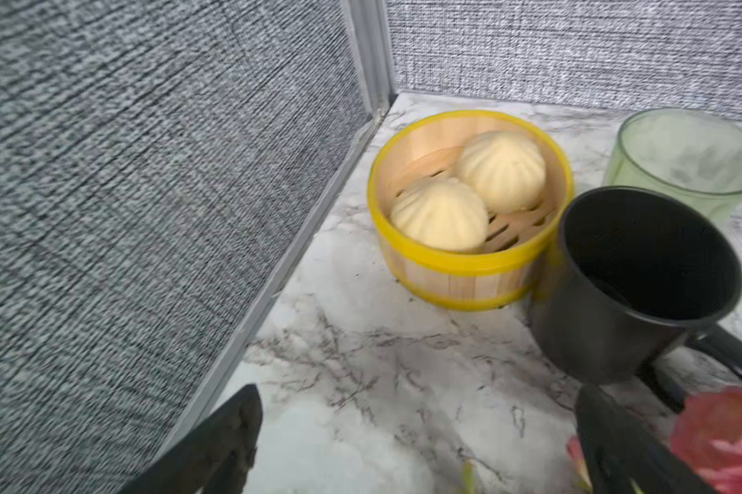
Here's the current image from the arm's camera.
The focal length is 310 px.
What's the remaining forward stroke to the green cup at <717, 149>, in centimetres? 14.8 centimetres.
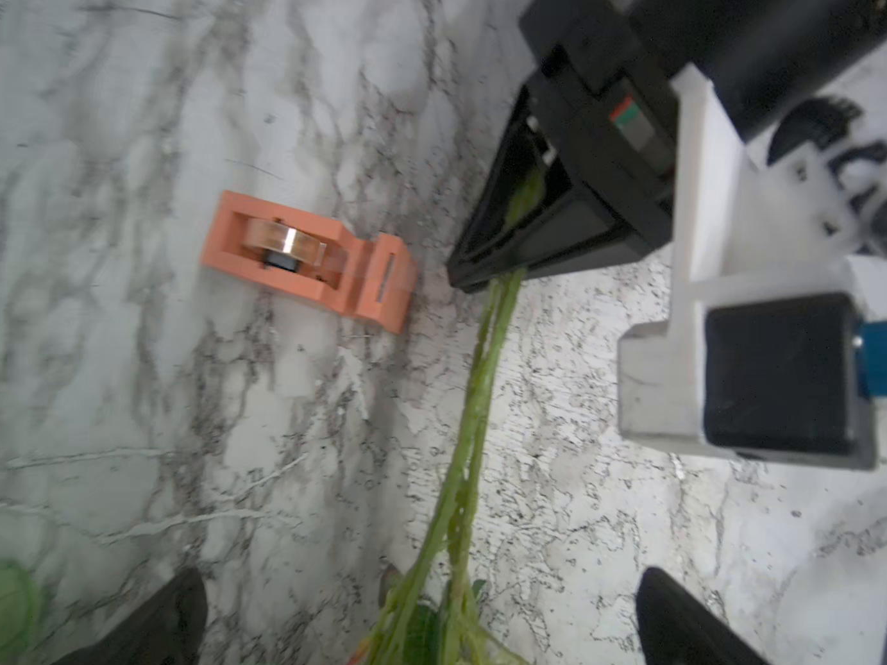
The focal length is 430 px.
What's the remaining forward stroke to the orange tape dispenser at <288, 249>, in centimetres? 16.4 centimetres.
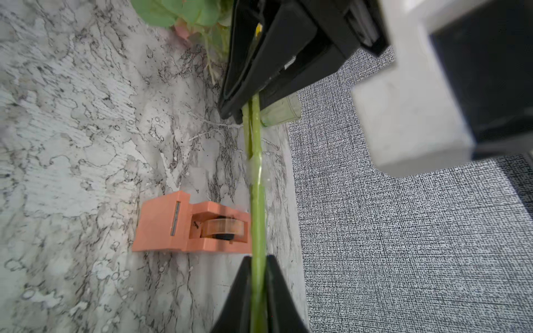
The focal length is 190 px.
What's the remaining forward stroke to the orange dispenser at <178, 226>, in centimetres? 5.4 centimetres.
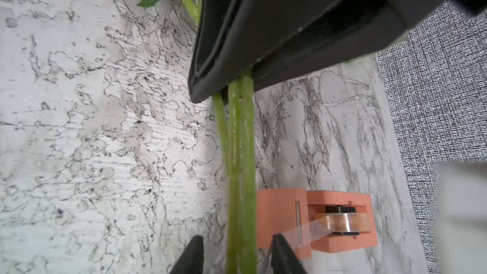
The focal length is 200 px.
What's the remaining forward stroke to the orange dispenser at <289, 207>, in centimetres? 5.2 centimetres.
